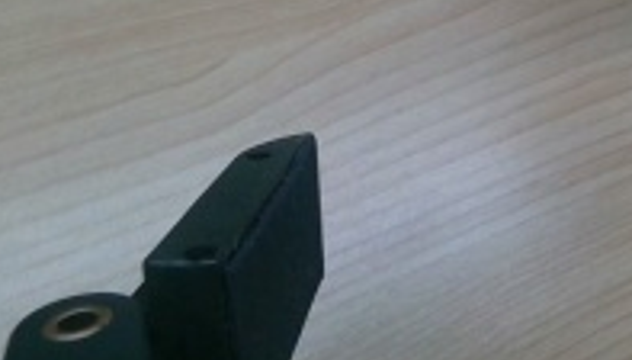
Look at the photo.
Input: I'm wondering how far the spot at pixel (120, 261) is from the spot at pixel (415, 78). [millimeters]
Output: Looks like 90 millimetres.
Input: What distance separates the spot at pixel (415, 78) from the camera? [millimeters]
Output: The camera is 197 millimetres from the spot at pixel (415, 78).
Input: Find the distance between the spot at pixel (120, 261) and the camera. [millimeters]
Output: Its depth is about 179 millimetres.
